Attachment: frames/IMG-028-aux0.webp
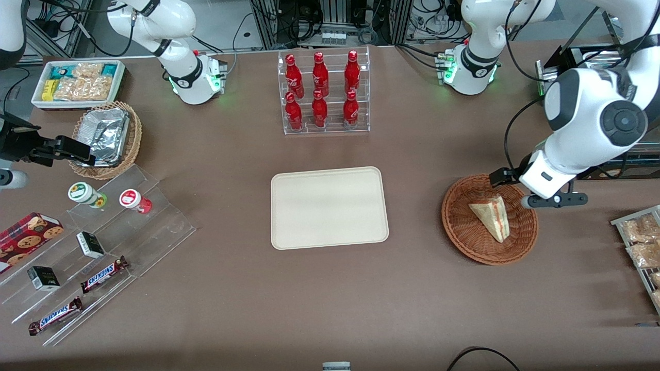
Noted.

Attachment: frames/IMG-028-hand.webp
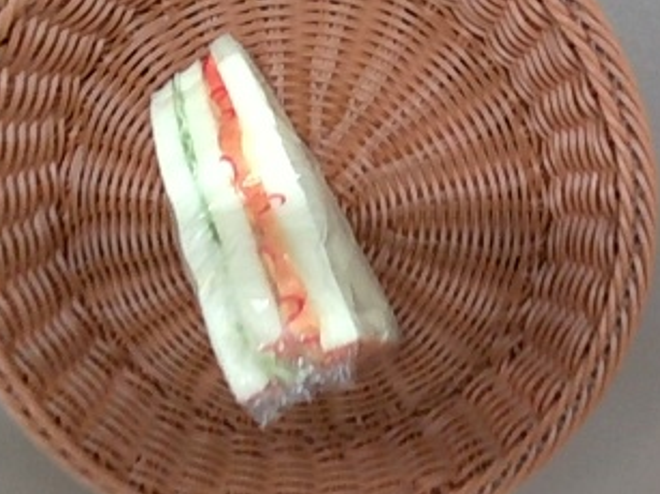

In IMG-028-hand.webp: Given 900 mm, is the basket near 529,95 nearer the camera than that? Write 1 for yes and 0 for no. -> 1
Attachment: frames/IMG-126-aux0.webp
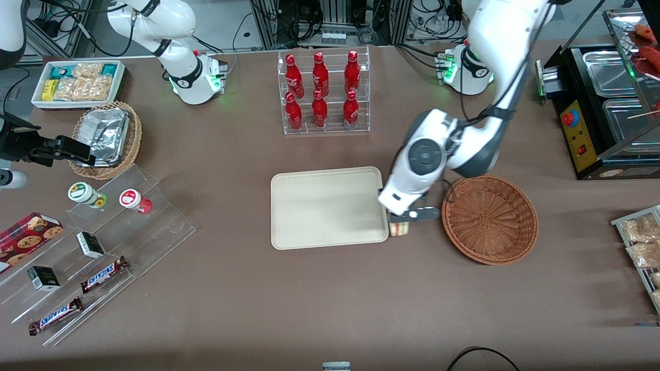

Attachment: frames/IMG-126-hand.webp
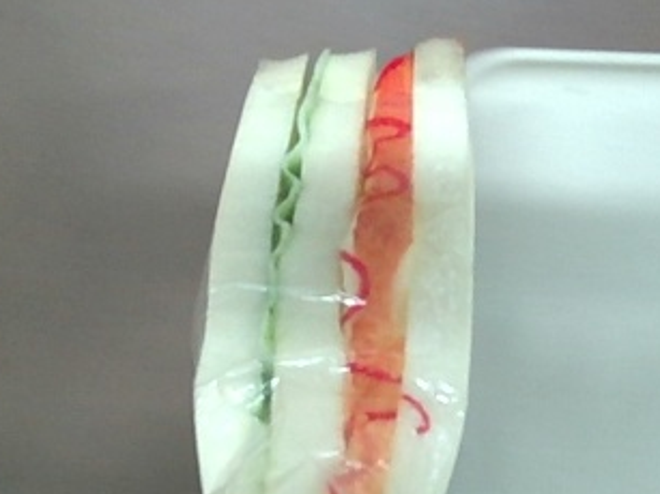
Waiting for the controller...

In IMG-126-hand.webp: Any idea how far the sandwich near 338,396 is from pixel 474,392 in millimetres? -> 163 mm
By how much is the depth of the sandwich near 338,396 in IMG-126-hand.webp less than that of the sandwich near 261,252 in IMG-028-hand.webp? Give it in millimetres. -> 156 mm
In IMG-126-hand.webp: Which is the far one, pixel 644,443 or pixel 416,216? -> Pixel 644,443
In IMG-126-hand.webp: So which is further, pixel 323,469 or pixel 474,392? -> Pixel 474,392
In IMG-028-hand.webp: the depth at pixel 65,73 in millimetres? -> 364 mm
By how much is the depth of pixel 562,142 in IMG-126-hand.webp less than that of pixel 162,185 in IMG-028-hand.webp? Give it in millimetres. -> 109 mm
